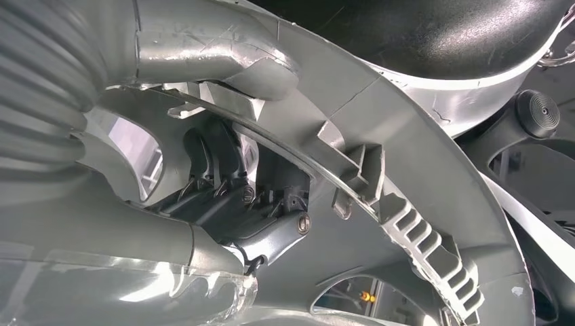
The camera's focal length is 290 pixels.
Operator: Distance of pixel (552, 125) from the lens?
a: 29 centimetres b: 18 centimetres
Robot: b
